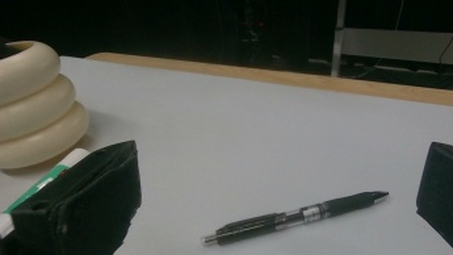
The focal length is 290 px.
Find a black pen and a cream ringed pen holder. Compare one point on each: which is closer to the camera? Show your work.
Black pen: pixel (250, 228), depth ≈ 20.5 cm
Cream ringed pen holder: pixel (29, 118), depth ≈ 25.3 cm
Compare the depths: 20.5 < 25.3
Closer to the camera: black pen
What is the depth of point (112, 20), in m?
1.479
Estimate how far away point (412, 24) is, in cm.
162.1
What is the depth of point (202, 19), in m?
1.521
